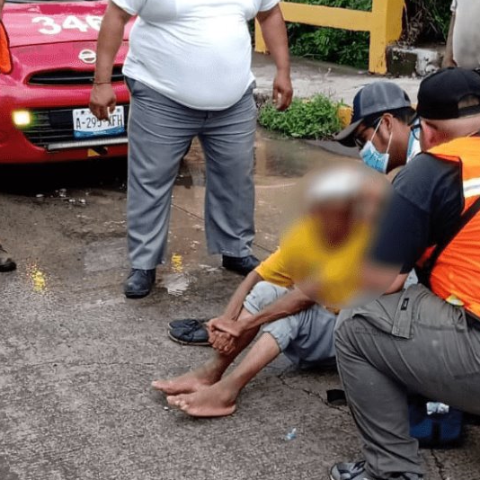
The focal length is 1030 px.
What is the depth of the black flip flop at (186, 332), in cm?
431.6
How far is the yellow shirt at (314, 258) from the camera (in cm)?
303.7
